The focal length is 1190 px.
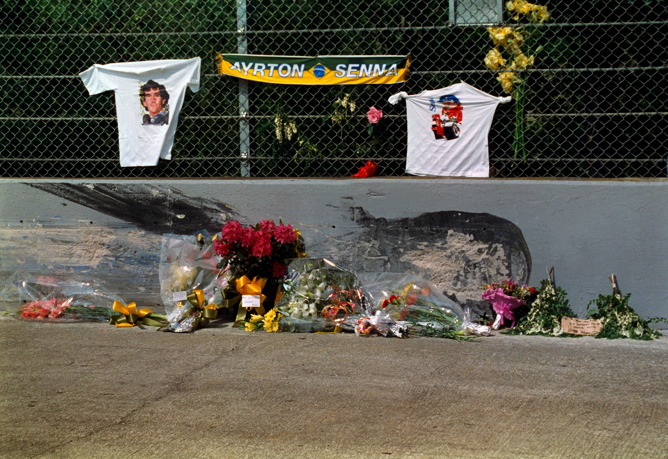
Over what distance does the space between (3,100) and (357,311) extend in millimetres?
4471

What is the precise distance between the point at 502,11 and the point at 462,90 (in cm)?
76

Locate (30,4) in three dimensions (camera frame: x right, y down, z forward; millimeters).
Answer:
(-2988, -2210, 11719)

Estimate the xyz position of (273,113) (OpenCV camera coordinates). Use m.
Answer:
(-0.56, -1.08, 11.04)

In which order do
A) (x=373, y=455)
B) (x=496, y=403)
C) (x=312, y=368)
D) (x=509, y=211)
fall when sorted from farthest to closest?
(x=509, y=211) → (x=312, y=368) → (x=496, y=403) → (x=373, y=455)

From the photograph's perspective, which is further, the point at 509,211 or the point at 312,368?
the point at 509,211

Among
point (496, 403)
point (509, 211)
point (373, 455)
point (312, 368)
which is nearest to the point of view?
point (373, 455)

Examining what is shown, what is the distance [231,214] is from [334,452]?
532 centimetres

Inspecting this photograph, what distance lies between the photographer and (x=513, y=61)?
34.1 feet

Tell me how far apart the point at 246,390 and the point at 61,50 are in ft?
18.2

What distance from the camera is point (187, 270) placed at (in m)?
10.5

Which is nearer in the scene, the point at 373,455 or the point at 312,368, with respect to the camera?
the point at 373,455

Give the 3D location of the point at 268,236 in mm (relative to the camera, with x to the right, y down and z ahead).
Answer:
(-548, 60, 10047)

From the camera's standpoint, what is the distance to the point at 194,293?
33.6 feet

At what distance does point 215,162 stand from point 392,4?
226cm

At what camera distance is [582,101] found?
10.3 meters

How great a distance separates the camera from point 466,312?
33.5 feet

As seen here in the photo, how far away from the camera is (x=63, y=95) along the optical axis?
11.7m

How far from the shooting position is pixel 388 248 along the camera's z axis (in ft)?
34.2

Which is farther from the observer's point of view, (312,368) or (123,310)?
(123,310)

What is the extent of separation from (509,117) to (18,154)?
4907 mm

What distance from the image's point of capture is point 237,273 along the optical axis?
10375 mm

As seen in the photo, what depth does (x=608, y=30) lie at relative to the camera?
1006 centimetres
